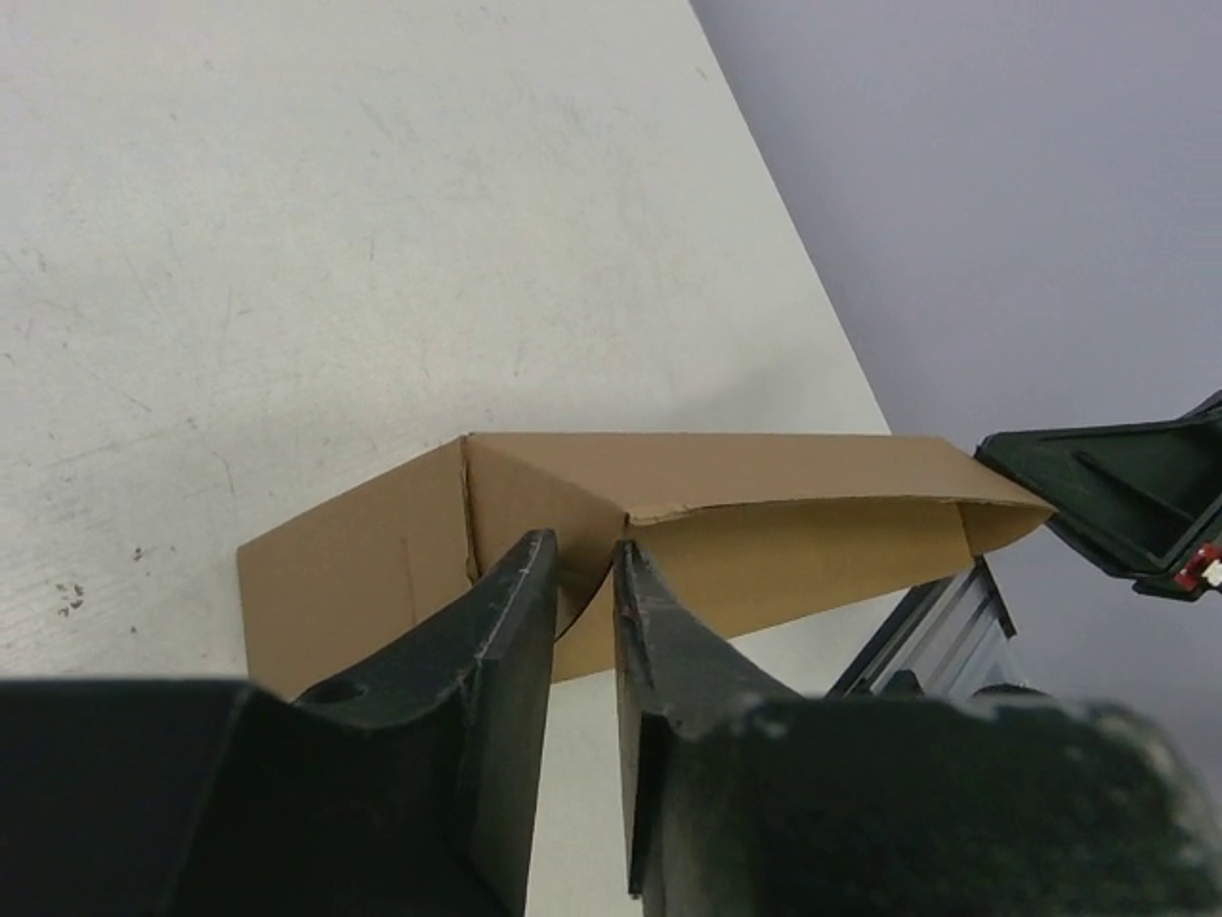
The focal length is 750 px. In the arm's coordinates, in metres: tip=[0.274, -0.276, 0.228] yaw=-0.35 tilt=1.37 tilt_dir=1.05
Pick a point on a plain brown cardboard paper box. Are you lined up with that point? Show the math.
Plain brown cardboard paper box: at (770, 530)
Spot straight below the gripper: (386, 625)
Offset right in the image ≈ 0.134 m
Offset up in the image ≈ 0.052 m
Image right, in the arm's axes = (cos(yaw), sin(yaw)) = (cos(-0.35), sin(-0.35)) = (0.939, -0.343)
Image up, in the arm's axes = (-sin(yaw), cos(yaw)) = (0.343, 0.939)
Move = offset right × image right + offset up × image up = 0.134 × (0.939, -0.343) + 0.052 × (0.343, 0.939) = (0.144, 0.003) m
New position = tip + move = (0.274, -0.276) + (0.144, 0.003) = (0.418, -0.273) m
Length of the move = √(0.144² + 0.003²) = 0.144 m
Lined up (within 0.02 m)? 0.144 ≥ 0.02, so no
